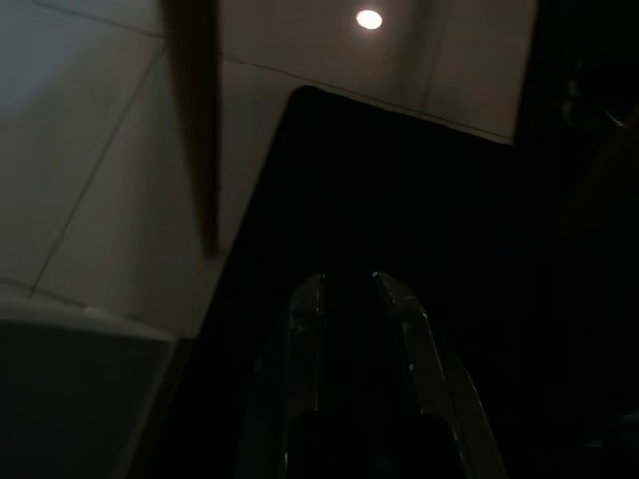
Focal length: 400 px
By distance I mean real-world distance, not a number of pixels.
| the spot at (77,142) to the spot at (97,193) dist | 13.1 cm |
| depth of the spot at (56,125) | 84.6 cm |
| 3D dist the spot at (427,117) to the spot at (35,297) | 86.0 cm |
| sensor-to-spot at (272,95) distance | 88.7 cm |
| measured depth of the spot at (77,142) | 83.6 cm |
